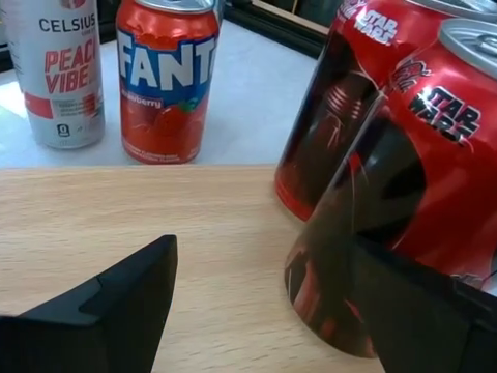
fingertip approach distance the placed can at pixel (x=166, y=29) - 0.116m
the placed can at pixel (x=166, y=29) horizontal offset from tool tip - 0.047m left
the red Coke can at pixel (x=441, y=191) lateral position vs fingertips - 0.045m right
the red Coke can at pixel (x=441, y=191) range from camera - 0.086m
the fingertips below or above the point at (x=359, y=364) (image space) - above
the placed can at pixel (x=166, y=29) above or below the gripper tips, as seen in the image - above
